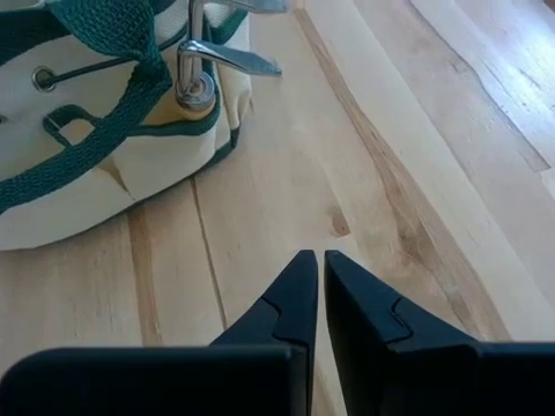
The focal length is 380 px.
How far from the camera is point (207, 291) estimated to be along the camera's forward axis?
8.56 inches

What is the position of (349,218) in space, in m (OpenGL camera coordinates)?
(0.045, -0.007, -0.235)

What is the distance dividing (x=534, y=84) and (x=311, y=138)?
180 millimetres

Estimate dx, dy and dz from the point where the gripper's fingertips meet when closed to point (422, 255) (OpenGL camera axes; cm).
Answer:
(7.2, -1.0, -11.2)

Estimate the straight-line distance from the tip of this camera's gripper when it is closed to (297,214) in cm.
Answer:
13.0

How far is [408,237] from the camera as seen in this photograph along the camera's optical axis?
0.744 ft

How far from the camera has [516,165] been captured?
247mm

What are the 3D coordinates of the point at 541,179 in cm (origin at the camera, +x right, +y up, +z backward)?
(17.4, 1.9, -24.0)

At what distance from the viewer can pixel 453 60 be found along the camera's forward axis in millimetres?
297

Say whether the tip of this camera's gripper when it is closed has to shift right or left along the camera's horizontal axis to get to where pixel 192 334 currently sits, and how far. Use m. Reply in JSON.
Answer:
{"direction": "left", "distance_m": 0.060}

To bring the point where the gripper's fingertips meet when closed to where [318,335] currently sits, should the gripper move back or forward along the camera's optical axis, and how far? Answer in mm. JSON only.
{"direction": "forward", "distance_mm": 93}

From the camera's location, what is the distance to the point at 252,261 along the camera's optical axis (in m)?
0.23

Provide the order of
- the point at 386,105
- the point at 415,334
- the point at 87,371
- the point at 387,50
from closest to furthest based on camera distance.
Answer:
1. the point at 87,371
2. the point at 415,334
3. the point at 386,105
4. the point at 387,50

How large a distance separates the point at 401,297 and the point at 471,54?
0.30 metres

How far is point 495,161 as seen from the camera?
24.9 cm

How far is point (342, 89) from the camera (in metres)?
0.29

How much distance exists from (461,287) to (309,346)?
182 millimetres

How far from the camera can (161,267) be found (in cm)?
22.6

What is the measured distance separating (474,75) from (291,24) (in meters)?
0.16

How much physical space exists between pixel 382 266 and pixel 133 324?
5.68 inches

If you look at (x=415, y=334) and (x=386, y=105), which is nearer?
(x=415, y=334)

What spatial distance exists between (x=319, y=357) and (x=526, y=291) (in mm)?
123

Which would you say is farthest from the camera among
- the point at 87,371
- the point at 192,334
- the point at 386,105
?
the point at 386,105

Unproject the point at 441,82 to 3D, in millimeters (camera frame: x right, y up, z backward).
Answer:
(127, 97, -286)

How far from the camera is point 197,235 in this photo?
23.5 centimetres

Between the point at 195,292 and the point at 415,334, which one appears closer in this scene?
the point at 415,334

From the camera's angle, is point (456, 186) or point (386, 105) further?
point (386, 105)
